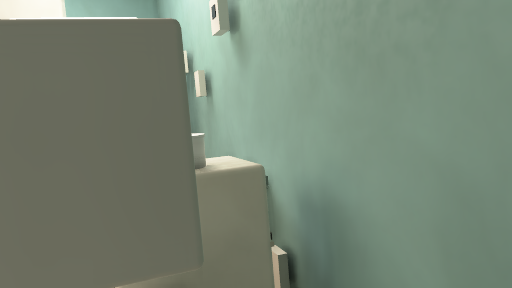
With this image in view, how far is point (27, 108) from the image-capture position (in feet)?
2.085

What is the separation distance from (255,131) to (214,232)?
32.86 inches

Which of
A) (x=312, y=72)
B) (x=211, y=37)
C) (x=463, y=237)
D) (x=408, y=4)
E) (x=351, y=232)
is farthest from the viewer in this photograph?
(x=211, y=37)

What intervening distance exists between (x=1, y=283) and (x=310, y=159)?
1.002 meters

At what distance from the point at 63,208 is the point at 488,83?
0.759 m

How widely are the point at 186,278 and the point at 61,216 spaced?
22.10 inches

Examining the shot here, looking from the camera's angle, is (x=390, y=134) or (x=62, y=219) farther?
(x=390, y=134)

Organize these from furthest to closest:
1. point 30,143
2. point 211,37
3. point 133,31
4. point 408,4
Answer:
point 211,37 → point 408,4 → point 133,31 → point 30,143

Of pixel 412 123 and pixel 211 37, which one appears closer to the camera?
pixel 412 123

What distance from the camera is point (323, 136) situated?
4.378 ft

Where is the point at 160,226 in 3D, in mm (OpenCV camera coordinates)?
(-164, 142, 714)

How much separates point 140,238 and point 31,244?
0.538 feet

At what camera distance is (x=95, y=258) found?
680 mm

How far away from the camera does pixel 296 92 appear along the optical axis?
148.4 cm

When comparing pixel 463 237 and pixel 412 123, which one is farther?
pixel 412 123

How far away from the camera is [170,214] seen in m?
0.719

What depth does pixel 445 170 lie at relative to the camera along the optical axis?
0.865 meters

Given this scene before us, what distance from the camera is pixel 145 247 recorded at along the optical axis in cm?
70.7

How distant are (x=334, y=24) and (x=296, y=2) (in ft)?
0.861

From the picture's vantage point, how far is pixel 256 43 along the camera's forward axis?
70.85 inches

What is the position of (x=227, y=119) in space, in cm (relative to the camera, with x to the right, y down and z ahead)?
(-16.1, -13.9, 235.1)

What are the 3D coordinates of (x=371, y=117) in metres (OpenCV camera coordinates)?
(0.301, -0.069, 1.084)

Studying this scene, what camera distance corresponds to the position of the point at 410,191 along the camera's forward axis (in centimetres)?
97.3
